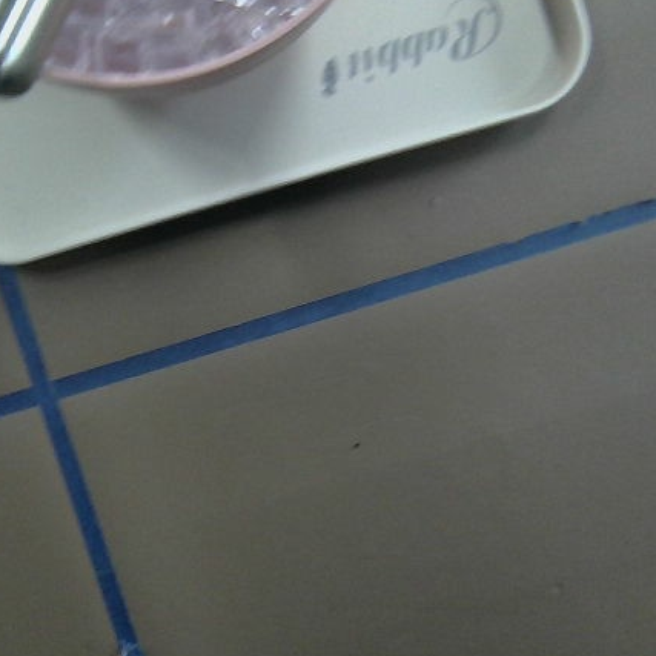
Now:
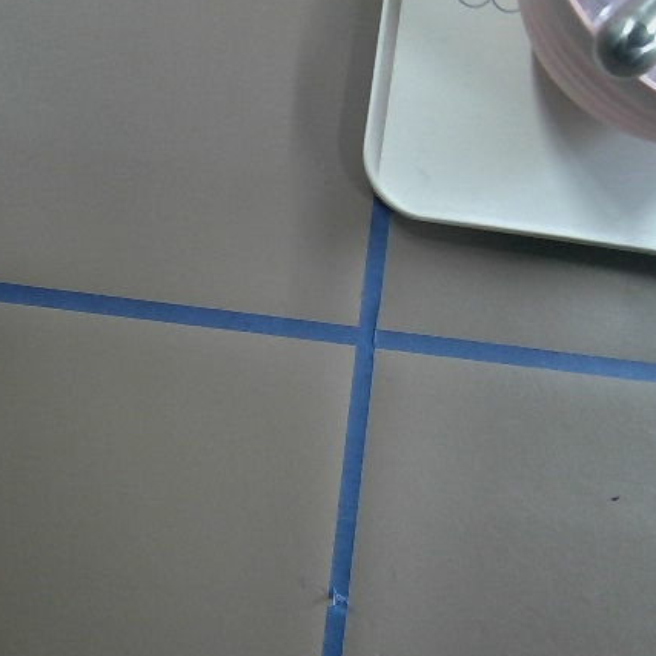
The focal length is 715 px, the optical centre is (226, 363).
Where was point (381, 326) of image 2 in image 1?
[54, 376]
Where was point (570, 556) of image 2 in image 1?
[333, 520]
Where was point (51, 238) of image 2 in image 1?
out of view
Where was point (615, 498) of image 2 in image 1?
[356, 445]
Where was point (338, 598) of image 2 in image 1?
[129, 647]
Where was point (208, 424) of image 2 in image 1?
out of view
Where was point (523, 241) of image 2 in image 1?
[154, 229]
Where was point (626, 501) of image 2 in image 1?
[368, 443]
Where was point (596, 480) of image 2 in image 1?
[328, 434]
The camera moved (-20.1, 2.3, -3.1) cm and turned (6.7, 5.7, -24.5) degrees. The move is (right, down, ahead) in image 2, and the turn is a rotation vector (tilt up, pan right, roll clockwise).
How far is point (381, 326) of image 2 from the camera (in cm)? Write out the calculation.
In image 1: (54, 376)
Lens distortion: small
With the camera's turn undone = (54, 376) rotated by (-6.7, -5.7, 24.5) degrees = (-29, 369)
Shift in x = -29 - 381 = -410 px
Pixels from centre = -29 - 226 = -255 px
Depth = (focal length * move right - pixels from centre * move ahead) / shift = (715 * (-20.1) - (-255) * (-3.1)) / (-410) = (-14371.5 - 790.5) / (-410) = -15162 / (-410) = 37.0 cm
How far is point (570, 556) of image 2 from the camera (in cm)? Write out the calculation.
In image 1: (333, 520)
Lens distortion: small
With the camera's turn undone = (333, 520) rotated by (-6.7, -5.7, 24.5) degrees = (171, 623)
Shift in x = 171 - 570 = -399 px
Pixels from centre = 171 - 226 = -55 px
Depth = (focal length * move right - pixels from centre * move ahead) / shift = (715 * (-20.1) - (-55) * (-3.1)) / (-399) = (-14371.5 - 170.5) / (-399) = -14542 / (-399) = 36.4 cm
